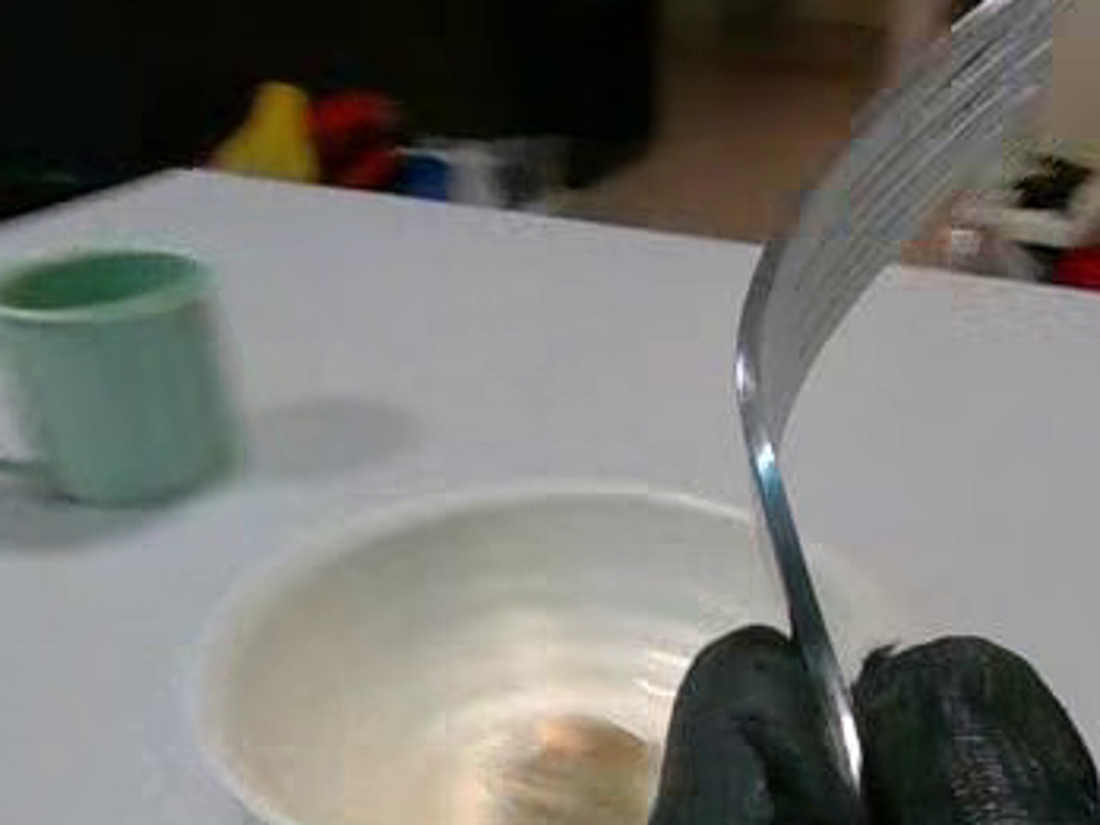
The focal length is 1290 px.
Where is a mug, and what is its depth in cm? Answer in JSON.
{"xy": [99, 339], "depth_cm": 44.3}
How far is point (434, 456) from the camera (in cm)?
51.8
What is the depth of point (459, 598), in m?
0.34
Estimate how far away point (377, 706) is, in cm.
32.4
